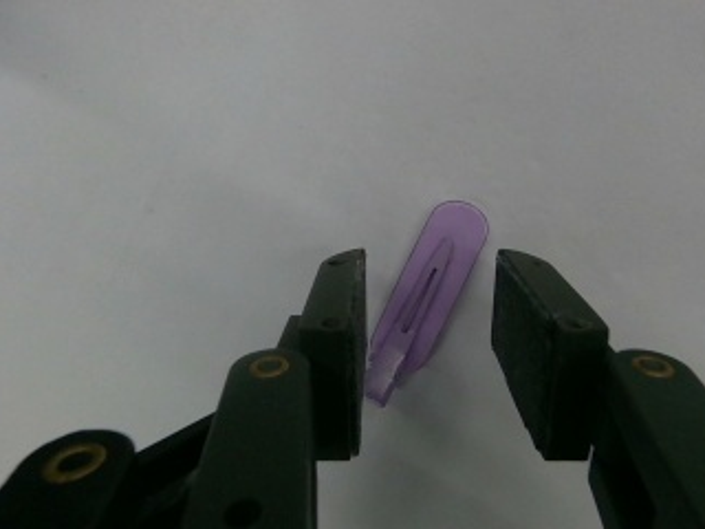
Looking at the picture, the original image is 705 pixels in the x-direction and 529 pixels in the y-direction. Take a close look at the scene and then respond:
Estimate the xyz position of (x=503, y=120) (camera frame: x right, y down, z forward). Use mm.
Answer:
(38, -36, 116)

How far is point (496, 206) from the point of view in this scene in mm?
117

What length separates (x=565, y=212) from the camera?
0.114 metres

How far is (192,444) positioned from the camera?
6.5 cm

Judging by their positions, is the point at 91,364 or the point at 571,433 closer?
the point at 571,433

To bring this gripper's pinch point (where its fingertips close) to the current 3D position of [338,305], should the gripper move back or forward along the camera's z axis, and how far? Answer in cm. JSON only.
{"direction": "back", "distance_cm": 3.3}

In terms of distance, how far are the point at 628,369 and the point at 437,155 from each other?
7.1 cm

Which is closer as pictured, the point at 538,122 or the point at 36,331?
the point at 538,122

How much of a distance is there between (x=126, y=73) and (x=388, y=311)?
9.6cm

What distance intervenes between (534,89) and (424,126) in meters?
0.029

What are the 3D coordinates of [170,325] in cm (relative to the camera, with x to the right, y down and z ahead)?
(-4.9, 1.6, 13.4)

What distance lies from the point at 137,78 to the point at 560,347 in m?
0.127

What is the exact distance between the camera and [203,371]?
0.133 m

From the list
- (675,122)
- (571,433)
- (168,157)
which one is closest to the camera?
(571,433)

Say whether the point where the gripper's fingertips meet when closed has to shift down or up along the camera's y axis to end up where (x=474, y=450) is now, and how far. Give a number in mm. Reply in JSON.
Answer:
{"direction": "down", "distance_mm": 41}

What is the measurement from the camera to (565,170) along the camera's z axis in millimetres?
114

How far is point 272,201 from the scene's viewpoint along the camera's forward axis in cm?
12.8

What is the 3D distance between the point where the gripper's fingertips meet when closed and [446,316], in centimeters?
1.1

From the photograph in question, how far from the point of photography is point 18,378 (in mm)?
143

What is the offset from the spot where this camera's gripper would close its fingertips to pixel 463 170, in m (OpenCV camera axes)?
(0.010, -0.030, 0.007)

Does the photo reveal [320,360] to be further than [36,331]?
No

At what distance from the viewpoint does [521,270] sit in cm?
8.6

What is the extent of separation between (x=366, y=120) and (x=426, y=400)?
73mm

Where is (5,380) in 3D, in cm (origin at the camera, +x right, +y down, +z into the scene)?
(-9.8, 3.3, 14.4)

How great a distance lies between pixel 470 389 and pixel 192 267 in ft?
0.262

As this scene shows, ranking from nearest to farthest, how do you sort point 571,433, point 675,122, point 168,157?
point 571,433 < point 675,122 < point 168,157

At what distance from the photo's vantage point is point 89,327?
0.456 ft
